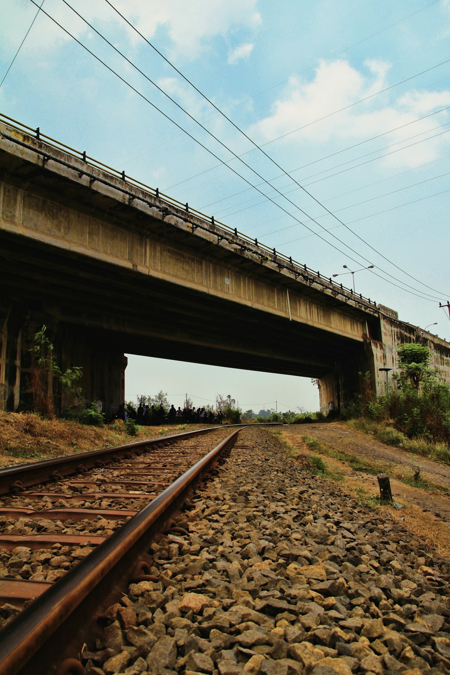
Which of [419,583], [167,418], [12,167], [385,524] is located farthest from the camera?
[167,418]

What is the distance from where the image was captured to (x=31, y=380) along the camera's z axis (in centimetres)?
1498

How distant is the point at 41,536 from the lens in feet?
9.85

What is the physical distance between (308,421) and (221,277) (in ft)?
69.3

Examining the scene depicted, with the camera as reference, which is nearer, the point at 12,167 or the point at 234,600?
the point at 234,600

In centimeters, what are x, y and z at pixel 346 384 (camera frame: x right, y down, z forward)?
(986, 383, 3453)

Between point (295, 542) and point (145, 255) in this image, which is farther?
point (145, 255)

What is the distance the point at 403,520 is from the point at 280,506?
74.1 inches

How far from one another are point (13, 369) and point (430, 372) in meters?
24.5

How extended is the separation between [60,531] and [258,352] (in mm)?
26418

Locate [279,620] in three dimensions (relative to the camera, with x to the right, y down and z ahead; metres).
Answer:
(0.25, 1.29, 1.95)

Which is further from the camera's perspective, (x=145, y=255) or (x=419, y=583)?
(x=145, y=255)

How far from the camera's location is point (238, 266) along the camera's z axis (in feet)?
66.4

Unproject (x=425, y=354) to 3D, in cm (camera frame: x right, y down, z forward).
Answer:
(1469, 127, 3119)

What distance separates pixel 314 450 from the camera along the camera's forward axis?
525 inches

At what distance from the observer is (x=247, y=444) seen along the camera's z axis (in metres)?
12.1

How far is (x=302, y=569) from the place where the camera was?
255 centimetres

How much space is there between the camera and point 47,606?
5.18 feet

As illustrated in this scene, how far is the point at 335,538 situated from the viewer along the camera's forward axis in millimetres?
3172

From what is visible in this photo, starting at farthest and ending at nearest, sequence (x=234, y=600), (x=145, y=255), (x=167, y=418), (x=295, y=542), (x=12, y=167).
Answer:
(x=167, y=418)
(x=145, y=255)
(x=12, y=167)
(x=295, y=542)
(x=234, y=600)

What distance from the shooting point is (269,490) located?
4873 mm

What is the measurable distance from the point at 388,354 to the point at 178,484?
30613 millimetres

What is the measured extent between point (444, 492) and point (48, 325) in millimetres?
14402
